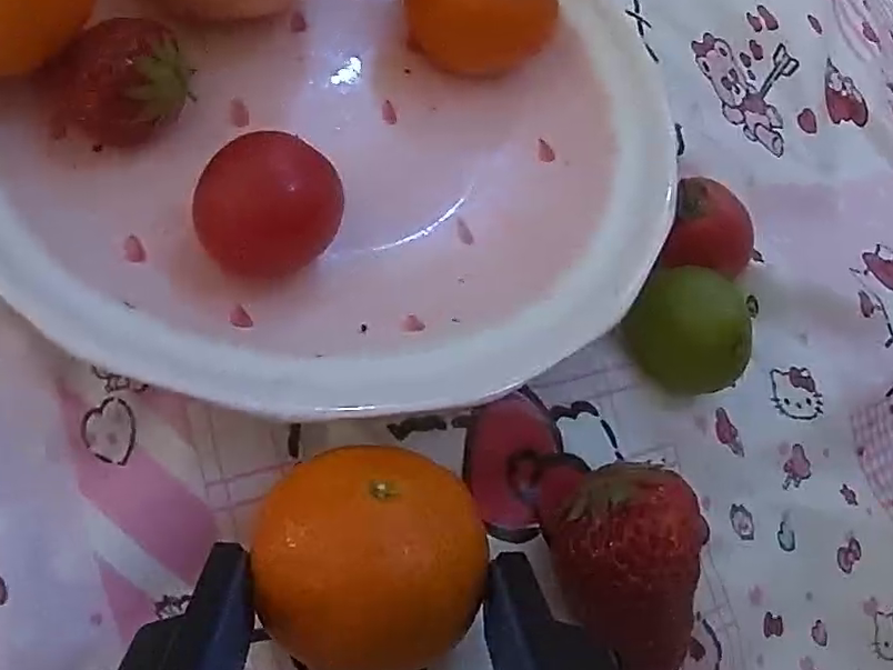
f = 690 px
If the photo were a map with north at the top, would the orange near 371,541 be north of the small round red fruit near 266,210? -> No
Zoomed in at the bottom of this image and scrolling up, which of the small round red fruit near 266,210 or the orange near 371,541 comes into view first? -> The orange
